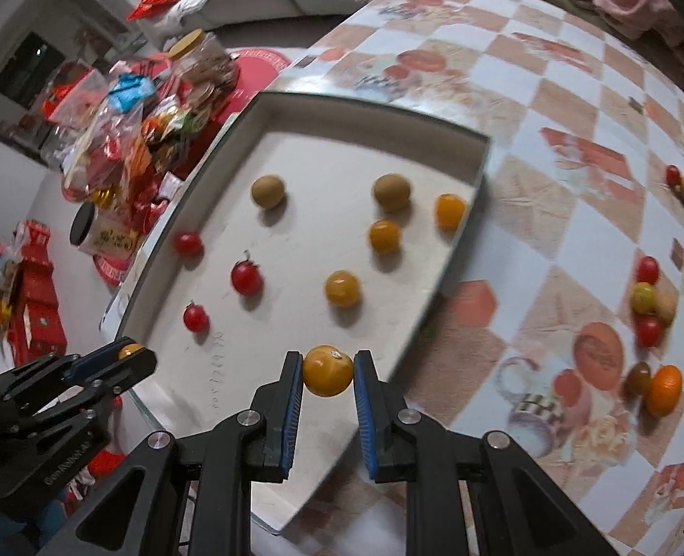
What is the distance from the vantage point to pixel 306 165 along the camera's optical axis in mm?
234

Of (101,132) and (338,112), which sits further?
(101,132)

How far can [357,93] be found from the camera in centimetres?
24.6

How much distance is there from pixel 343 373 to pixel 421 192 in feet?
0.472

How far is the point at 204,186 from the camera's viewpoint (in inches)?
9.33

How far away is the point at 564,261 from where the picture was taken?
16.3 centimetres

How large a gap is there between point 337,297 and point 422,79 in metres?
0.222

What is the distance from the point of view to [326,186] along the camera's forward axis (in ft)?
0.729

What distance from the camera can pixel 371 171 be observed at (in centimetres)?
21.6

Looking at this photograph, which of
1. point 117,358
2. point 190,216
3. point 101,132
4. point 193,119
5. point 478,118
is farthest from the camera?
point 101,132

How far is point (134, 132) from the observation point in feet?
1.635

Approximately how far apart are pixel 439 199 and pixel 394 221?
0.036m

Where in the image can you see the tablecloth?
(552, 101)

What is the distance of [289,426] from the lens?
74 millimetres

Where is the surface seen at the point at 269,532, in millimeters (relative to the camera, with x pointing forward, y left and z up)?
(132, 43, -160)

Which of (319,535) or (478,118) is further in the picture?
(478,118)

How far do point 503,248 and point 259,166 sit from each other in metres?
0.212

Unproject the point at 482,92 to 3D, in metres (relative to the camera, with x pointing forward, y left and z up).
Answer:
(0.210, -0.129, 0.169)
